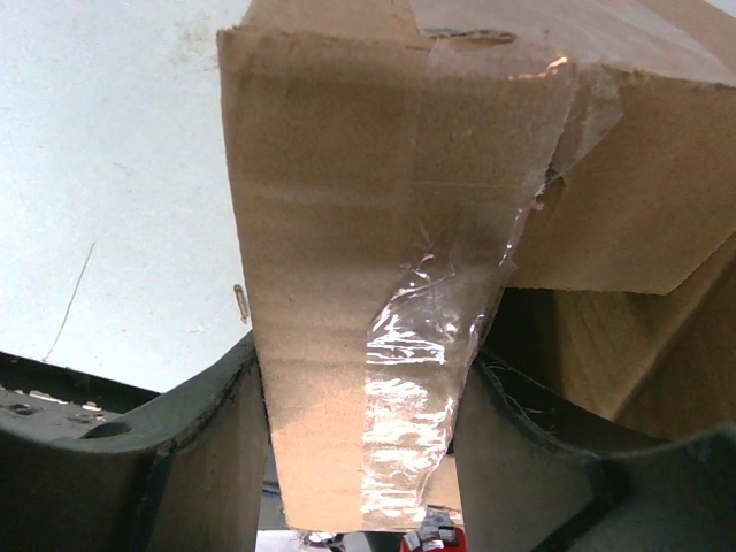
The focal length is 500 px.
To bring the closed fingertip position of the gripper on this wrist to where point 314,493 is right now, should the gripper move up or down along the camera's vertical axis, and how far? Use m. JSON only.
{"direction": "down", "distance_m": 0.053}

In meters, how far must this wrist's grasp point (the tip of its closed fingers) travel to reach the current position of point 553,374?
0.060

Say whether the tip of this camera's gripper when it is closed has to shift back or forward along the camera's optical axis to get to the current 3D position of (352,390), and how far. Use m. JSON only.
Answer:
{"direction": "back", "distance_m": 0.032}

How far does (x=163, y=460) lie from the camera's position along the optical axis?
6.3 centimetres

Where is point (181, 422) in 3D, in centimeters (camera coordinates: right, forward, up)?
(-2.9, 7.7, -2.3)

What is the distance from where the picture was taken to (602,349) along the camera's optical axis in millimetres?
132

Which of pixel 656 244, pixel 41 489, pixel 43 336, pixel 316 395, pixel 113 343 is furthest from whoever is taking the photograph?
pixel 113 343

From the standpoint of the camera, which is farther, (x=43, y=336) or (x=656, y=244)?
(x=43, y=336)

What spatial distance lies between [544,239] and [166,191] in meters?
0.166

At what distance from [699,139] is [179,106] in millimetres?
168

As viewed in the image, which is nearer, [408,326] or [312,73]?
[312,73]

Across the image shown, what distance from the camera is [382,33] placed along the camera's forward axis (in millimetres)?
66

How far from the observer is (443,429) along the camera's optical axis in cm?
13.2

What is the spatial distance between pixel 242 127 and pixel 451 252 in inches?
1.60

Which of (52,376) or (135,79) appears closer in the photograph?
(135,79)

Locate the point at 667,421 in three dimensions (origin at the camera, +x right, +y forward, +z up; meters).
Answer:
(0.069, 0.111, -0.033)

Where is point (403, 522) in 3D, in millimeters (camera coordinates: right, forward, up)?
(13, 180, -91)

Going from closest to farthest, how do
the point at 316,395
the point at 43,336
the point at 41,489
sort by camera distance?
the point at 41,489, the point at 316,395, the point at 43,336

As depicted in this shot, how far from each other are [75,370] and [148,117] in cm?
15.3

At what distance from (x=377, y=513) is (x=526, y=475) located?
11.7 cm

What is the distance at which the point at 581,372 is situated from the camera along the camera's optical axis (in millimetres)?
140

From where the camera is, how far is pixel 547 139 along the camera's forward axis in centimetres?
7.3

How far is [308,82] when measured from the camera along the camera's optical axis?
6.5 centimetres

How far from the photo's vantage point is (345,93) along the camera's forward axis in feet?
0.216

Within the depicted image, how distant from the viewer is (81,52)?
160mm

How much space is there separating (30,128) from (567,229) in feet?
0.576

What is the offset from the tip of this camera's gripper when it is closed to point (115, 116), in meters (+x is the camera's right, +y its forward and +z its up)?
(-0.090, 0.028, 0.075)
